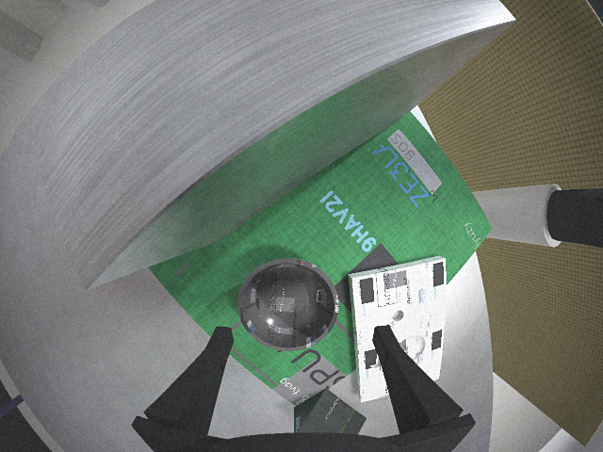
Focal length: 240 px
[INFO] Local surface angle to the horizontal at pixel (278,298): 0 deg
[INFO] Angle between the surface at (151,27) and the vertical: 90 deg
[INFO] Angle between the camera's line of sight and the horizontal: 87 deg
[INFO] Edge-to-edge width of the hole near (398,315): 1.2 centimetres
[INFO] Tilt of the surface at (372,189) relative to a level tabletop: 0 deg
